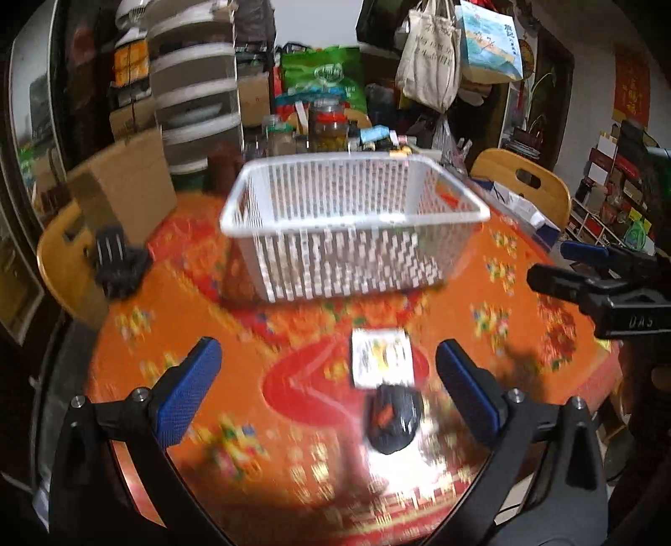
1. What is the distance between the camera and the orange table located at 210,420? Measure in centimeters. Tell me briefly.
It's roughly 20.9 cm from the lens.
2. Give the pixel coordinates of the white basket.
354,222
3. is the white packet further away than 16 cm from cam
Yes
